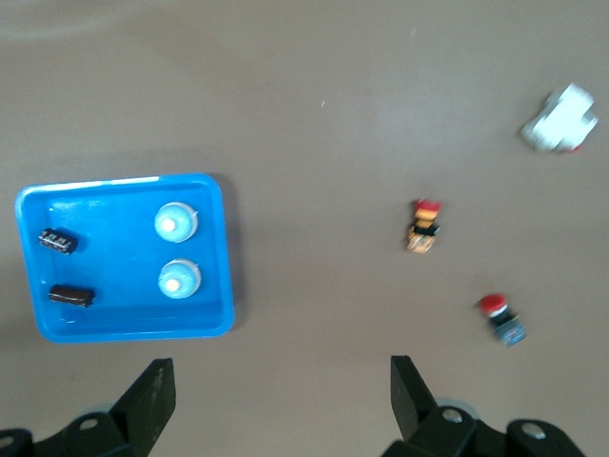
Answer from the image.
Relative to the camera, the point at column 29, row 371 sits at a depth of 66 cm.
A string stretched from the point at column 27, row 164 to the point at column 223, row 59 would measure 36 cm.
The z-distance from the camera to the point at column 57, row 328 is 61 cm.
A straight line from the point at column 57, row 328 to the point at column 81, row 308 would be 4 cm long.
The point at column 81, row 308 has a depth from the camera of 63 cm.
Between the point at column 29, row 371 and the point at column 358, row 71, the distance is 76 cm.
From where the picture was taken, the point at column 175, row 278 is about 57 cm away.
